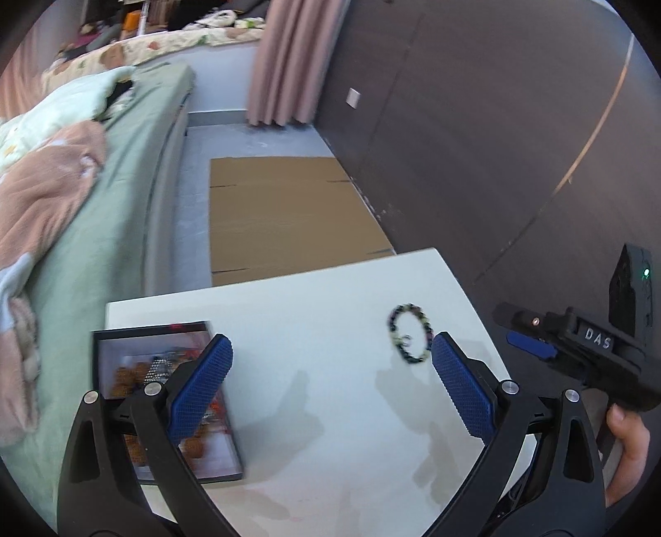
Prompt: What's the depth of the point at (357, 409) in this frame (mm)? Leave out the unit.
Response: 212

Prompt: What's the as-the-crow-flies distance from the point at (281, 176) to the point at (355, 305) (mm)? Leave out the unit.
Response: 1012

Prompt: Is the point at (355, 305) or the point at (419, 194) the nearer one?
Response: point at (355, 305)

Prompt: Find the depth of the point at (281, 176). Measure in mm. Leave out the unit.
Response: 1142

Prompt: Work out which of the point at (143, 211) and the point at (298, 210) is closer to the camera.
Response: point at (143, 211)

